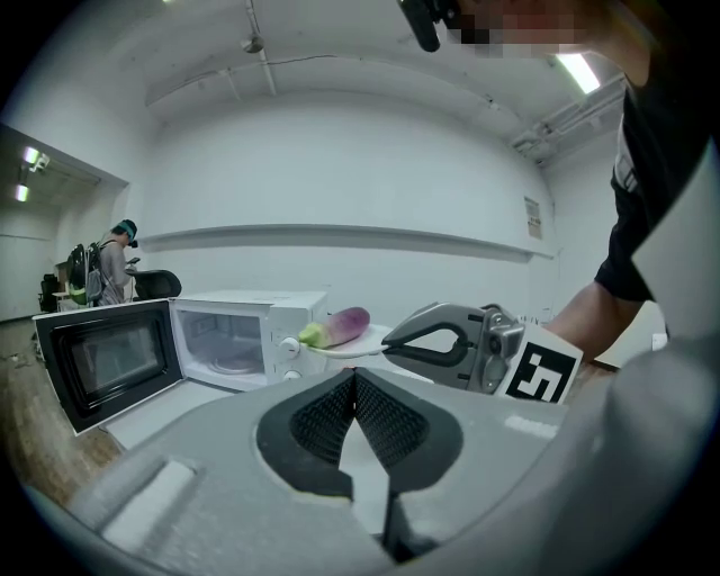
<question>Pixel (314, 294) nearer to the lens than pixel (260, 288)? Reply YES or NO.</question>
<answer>YES.</answer>
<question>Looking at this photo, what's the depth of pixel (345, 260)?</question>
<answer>Close to 1.5 meters.</answer>
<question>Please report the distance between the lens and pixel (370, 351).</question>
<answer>It's roughly 0.2 meters from the lens.</answer>
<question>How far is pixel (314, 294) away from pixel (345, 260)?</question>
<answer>The distance is about 1.0 meters.</answer>
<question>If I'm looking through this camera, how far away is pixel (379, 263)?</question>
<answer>I'd estimate 1.5 meters.</answer>
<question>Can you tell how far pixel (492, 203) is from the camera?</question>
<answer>Estimated at 1.5 meters.</answer>
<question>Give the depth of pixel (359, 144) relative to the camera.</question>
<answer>Depth: 1.3 meters.</answer>
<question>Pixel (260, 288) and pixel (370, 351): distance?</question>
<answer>About 1.5 meters, straight-line.</answer>
